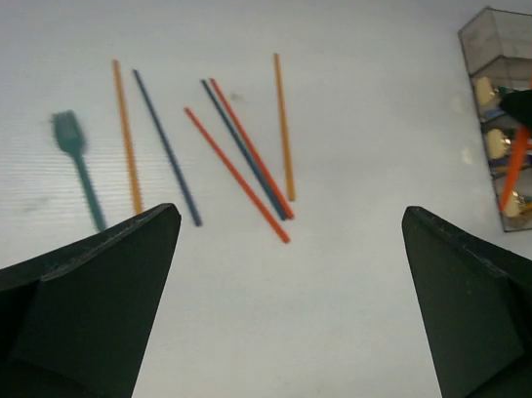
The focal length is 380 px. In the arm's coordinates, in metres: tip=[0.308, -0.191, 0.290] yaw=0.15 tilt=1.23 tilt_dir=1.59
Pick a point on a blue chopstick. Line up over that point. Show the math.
Blue chopstick: at (136, 73)
Spot straight below the gripper: (212, 264)
Error right in the picture ≈ -0.100 m
Error up in the picture ≈ 0.201 m
Picture right, in the arm's axes = (cos(yaw), sin(yaw)) = (cos(0.15), sin(0.15)) = (0.989, 0.149)
Picture up, in the arm's axes = (-sin(yaw), cos(yaw)) = (-0.149, 0.989)
Move = error right × picture right + error up × picture up = -0.100 × (0.989, 0.149) + 0.201 × (-0.149, 0.989) = (-0.129, 0.184) m
Goal = tip + move = (0.308, -0.191) + (-0.129, 0.184) = (0.179, -0.007) m
Distance to move = √((-0.129)² + 0.184²) = 0.225 m
Lined up already (within 0.02 m)? 0.225 ≥ 0.02, so no
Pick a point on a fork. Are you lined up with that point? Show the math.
Fork: at (68, 134)
Spot straight below the gripper: (212, 264)
Error right in the picture ≈ -0.152 m
Error up in the picture ≈ 0.121 m
Picture right, in the arm's axes = (cos(yaw), sin(yaw)) = (cos(0.15), sin(0.15)) = (0.989, 0.149)
Picture up, in the arm's axes = (-sin(yaw), cos(yaw)) = (-0.149, 0.989)
Move = error right × picture right + error up × picture up = -0.152 × (0.989, 0.149) + 0.121 × (-0.149, 0.989) = (-0.168, 0.097) m
Goal = tip + move = (0.308, -0.191) + (-0.168, 0.097) = (0.140, -0.094) m
Distance to move = √((-0.168)² + 0.097²) = 0.194 m
Lined up (within 0.02 m)? 0.194 ≥ 0.02, so no
